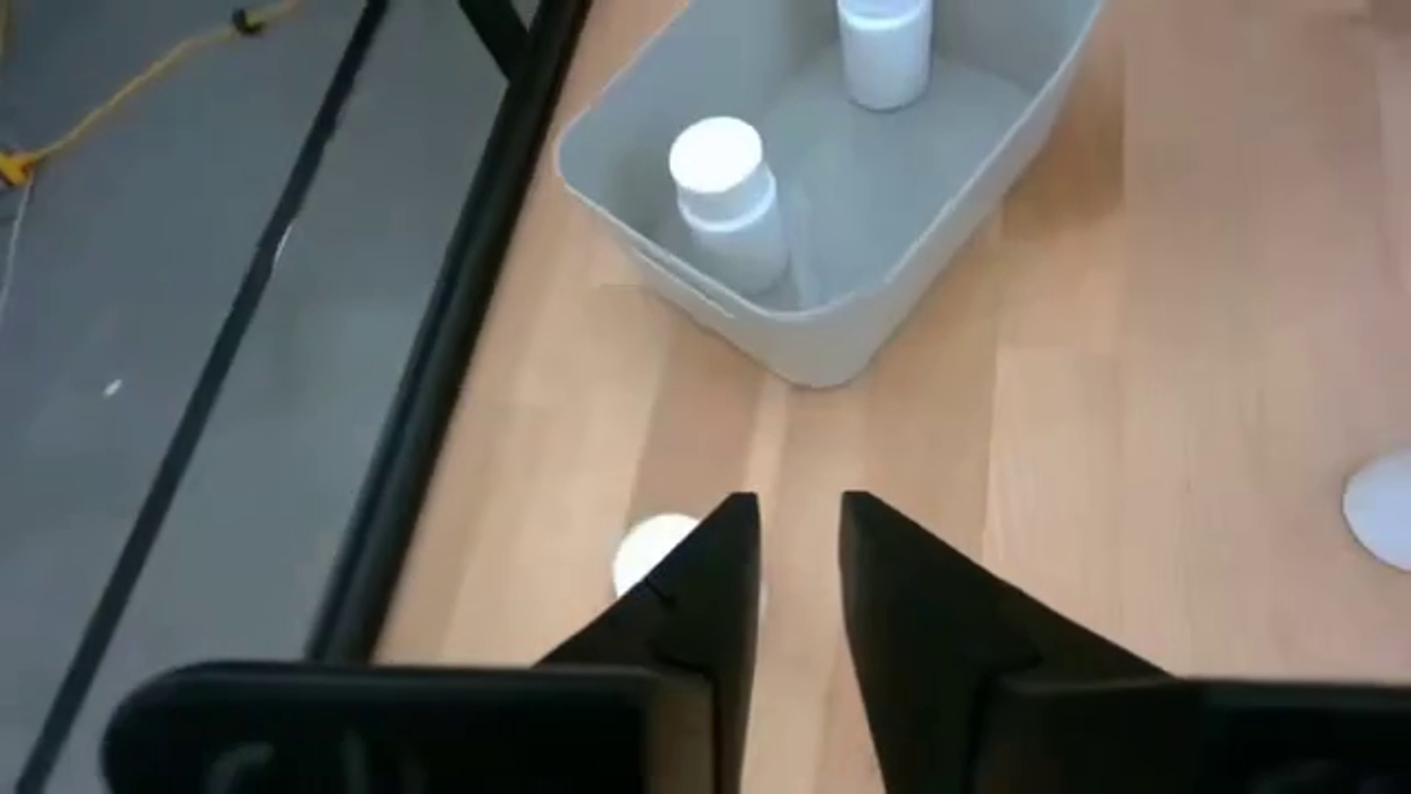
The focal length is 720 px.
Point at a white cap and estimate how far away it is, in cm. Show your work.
Pixel: (722, 177)
Endpoints: (704, 119), (735, 218)
Size in the image = sqrt((735 - 704)**2 + (218 - 119)**2) = 104 px
Actual size ~ 4.0 cm
Distance = focal length * actual size / size in the image = 720 * 4.0 / 104 = 27.7 cm
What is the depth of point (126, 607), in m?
1.200
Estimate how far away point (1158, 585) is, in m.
0.244
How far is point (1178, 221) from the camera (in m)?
0.290
